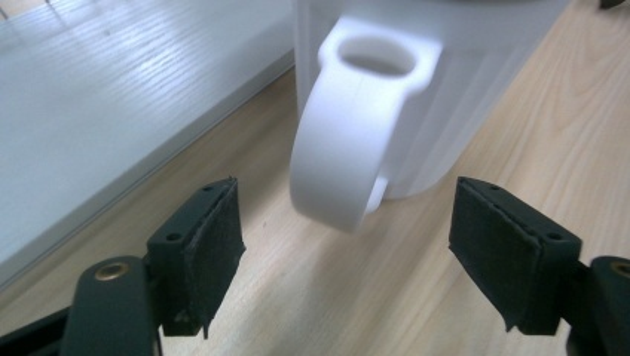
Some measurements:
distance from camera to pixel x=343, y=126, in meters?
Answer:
Roughly 0.070m
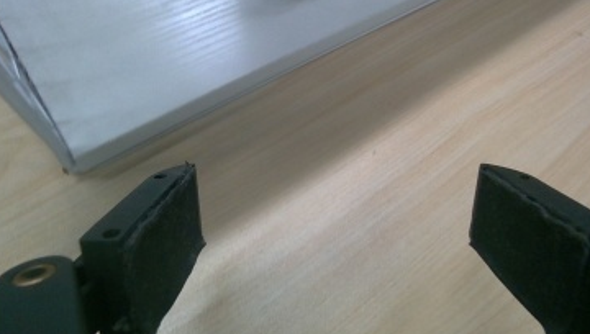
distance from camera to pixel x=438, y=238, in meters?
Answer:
Roughly 0.140m
